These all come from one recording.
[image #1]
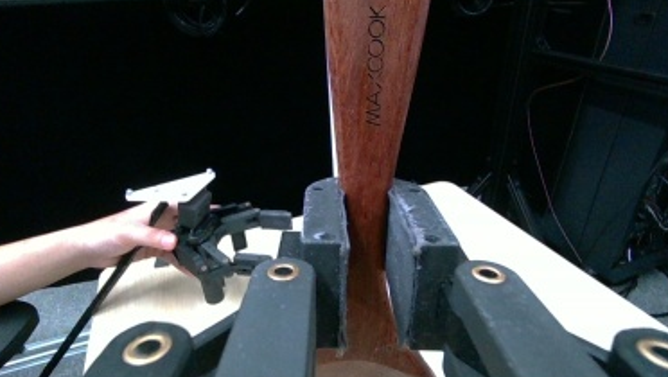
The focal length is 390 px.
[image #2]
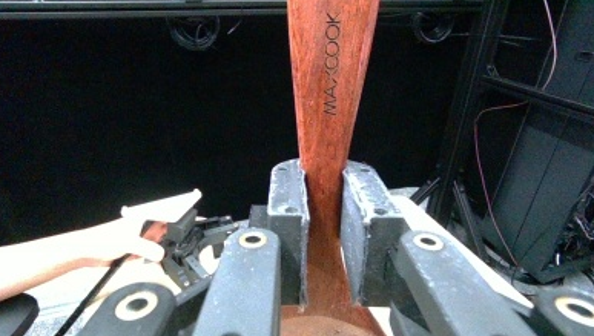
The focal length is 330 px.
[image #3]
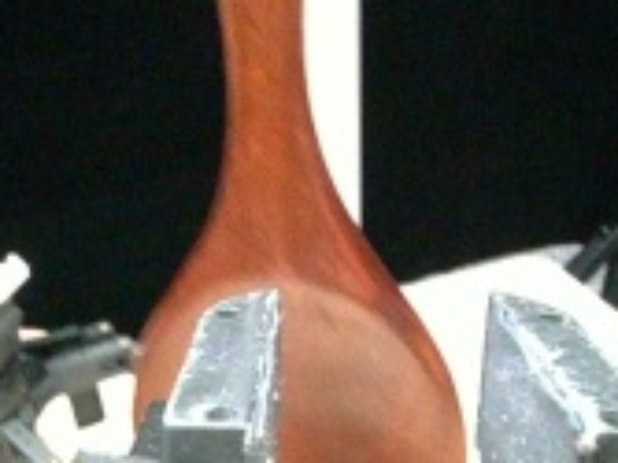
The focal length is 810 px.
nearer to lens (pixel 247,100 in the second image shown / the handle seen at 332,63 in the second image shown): The handle seen at 332,63 in the second image shown
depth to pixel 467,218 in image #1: 62.3 cm
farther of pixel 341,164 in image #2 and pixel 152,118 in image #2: Pixel 152,118 in image #2
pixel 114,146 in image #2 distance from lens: 104.1 cm
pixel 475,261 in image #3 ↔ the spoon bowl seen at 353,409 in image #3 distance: 132.6 cm
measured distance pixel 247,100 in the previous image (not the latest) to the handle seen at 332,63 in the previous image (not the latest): 105.5 cm
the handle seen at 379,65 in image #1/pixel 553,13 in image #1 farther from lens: Pixel 553,13 in image #1
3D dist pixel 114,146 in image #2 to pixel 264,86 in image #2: 51.7 cm
